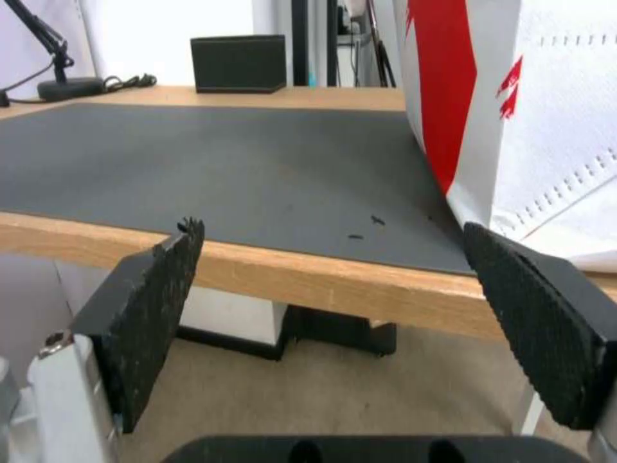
Depth reading at pixel (61,150), in inches?
Answer:
~17.5 in
Which is nearer to us in this shot, pixel (565,397) or pixel (166,37)?
Answer:
pixel (565,397)
how far away is pixel (157,50) from pixel (565,397)
Report lengths in inches.
Answer:
~41.9 in
